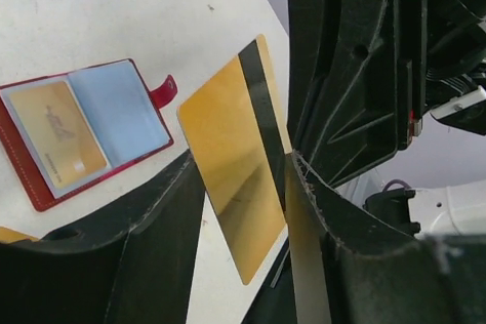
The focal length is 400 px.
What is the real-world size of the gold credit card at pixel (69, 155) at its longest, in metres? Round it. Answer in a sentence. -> The real-world length of the gold credit card at pixel (69, 155) comes to approximately 0.09 m.
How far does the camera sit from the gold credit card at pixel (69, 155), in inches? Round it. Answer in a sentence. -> The gold credit card at pixel (69, 155) has a depth from the camera of 13 in.
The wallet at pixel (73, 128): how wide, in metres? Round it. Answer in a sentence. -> To fit around the wallet at pixel (73, 128), the fingers should spread 0.10 m.
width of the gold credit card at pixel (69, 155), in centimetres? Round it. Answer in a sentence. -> The breadth of the gold credit card at pixel (69, 155) is about 5 cm.
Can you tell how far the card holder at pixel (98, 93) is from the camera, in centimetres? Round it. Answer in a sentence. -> The estimated depth of the card holder at pixel (98, 93) from the camera is 38 cm.
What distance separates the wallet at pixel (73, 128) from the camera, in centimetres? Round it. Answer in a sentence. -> The range from the camera to the wallet at pixel (73, 128) is 35 cm.
